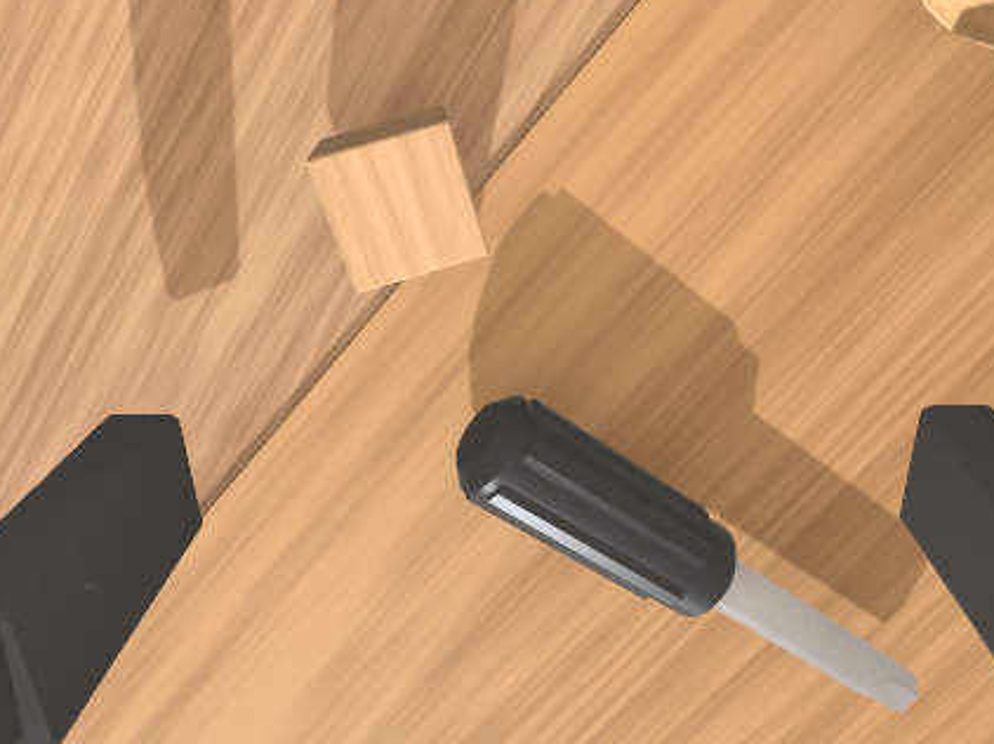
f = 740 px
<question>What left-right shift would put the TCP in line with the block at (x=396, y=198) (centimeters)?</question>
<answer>2.0cm left to line up with the block at (x=396, y=198).</answer>
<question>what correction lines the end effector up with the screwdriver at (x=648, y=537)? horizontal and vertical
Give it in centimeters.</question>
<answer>Move 1.6cm right and 2.0cm down to align with the screwdriver at (x=648, y=537).</answer>
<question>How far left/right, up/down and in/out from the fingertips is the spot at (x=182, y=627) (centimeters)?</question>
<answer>About 6.8cm left, 4.3cm down and 1.2cm forward.</answer>
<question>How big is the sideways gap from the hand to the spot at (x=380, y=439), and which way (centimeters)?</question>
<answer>3.0cm left or so.</answer>
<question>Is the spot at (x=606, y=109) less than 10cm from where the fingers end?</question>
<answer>yes</answer>
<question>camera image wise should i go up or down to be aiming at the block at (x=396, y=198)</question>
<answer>Up, in the camera frame.</answer>
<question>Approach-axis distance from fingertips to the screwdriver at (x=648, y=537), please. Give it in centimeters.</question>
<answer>Approx. 0.8cm.</answer>
